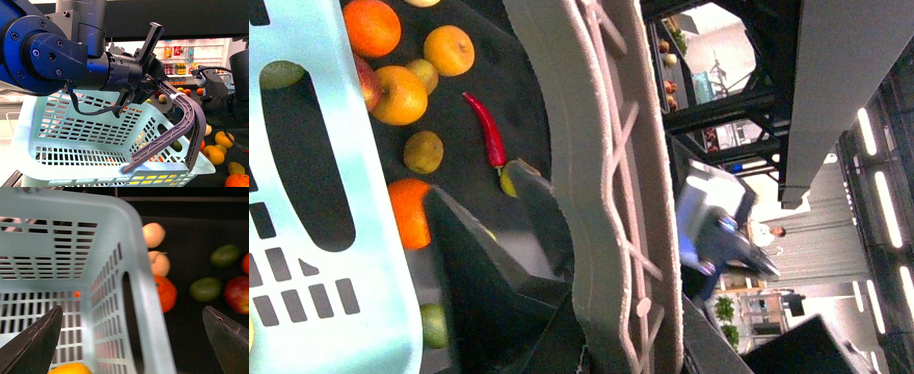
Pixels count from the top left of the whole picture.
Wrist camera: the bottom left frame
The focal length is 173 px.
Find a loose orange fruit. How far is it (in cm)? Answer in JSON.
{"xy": [164, 293], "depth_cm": 39.5}
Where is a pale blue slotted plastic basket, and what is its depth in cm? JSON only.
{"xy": [145, 280], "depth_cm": 16.9}
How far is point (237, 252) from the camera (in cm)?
45.3
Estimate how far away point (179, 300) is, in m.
0.456
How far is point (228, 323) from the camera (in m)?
0.080
